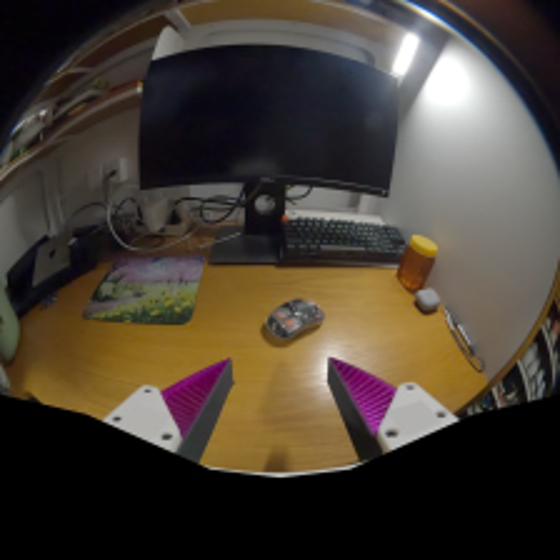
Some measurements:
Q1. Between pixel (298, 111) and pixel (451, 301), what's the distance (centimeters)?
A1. 53.0 centimeters.

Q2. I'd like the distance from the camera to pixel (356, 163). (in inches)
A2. 15.8 inches.

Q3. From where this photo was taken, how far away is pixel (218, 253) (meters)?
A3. 0.499 meters.

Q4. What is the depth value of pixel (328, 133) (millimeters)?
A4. 361 millimeters.

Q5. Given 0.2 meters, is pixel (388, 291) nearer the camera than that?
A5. No.

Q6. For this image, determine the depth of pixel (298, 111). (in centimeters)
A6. 32.9 centimeters.

